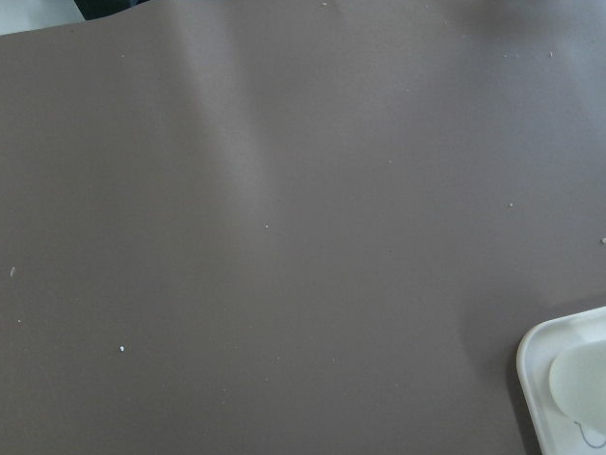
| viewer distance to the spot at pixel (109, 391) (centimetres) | 32 |
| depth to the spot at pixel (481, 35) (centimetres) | 41 |
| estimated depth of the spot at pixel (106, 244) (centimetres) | 34 |
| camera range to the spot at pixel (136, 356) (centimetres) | 32 |
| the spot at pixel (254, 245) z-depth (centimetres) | 35 |
